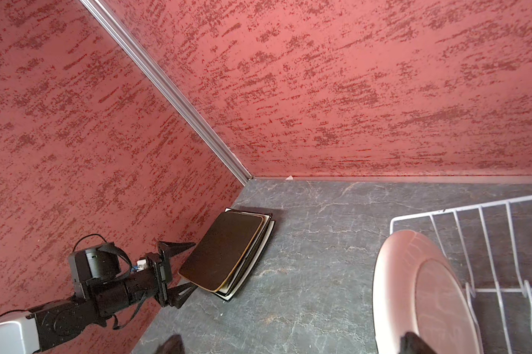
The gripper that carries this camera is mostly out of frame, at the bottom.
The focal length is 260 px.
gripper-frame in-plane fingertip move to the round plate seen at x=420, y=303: Right by 0.119 metres, down by 0.088 metres.
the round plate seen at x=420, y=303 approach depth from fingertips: 0.103 metres.
